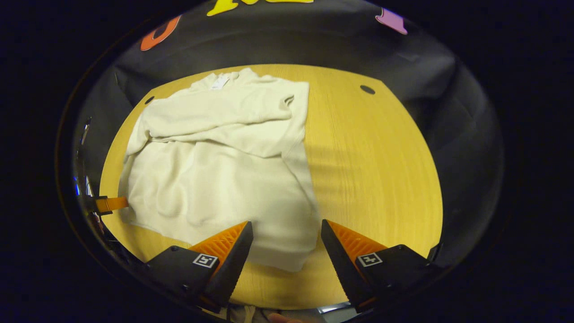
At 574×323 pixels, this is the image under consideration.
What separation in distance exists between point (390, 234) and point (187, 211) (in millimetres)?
340

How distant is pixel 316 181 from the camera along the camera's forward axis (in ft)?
0.72

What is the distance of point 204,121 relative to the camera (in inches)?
9.22

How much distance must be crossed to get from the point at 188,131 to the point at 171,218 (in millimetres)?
183

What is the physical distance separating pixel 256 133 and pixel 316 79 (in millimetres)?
304

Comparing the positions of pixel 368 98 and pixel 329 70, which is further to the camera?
pixel 329 70

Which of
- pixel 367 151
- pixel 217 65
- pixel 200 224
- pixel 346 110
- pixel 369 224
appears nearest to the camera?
pixel 200 224

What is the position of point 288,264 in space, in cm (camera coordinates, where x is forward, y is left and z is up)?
(15.4, -0.1, -15.4)

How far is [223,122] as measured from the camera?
23.4 centimetres

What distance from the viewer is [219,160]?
205 mm

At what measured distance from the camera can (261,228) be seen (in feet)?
0.56

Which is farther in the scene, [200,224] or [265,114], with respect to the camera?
[265,114]

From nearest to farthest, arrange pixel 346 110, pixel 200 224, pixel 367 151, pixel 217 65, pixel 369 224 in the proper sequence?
1. pixel 200 224
2. pixel 369 224
3. pixel 367 151
4. pixel 346 110
5. pixel 217 65

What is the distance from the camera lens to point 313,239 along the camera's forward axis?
6.75 inches

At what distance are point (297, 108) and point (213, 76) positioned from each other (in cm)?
33.0

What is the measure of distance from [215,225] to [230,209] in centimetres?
3.7

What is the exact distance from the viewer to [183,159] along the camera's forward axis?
0.21 meters

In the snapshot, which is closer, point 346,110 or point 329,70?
point 346,110

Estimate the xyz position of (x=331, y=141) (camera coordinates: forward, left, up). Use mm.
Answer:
(255, -83, 51)

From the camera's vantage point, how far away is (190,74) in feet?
1.28

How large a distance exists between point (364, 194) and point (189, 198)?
27.8cm

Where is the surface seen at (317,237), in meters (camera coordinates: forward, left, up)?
(0.176, -0.042, -0.114)

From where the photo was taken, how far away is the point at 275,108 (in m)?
0.27
